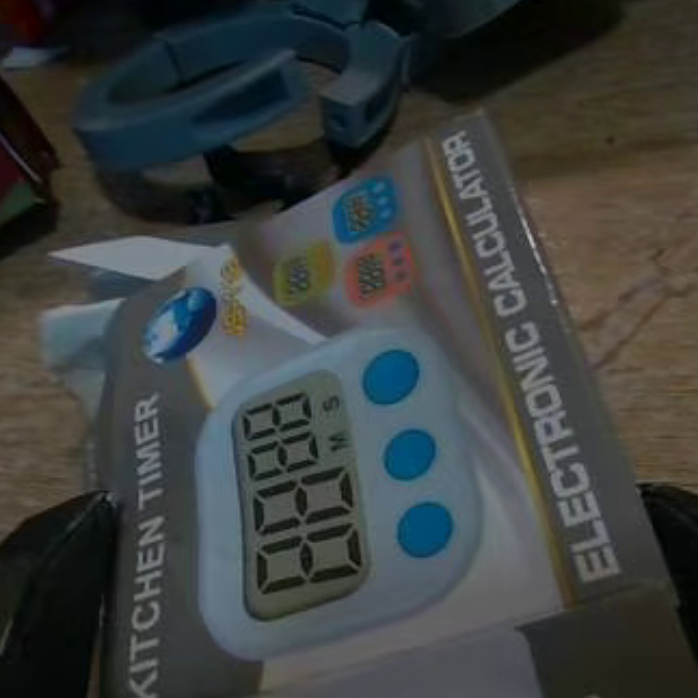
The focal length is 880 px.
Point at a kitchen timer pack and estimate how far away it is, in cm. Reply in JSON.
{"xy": [400, 683], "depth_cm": 8.7}
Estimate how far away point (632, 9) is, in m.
0.208
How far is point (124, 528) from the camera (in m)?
0.115
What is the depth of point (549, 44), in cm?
20.9
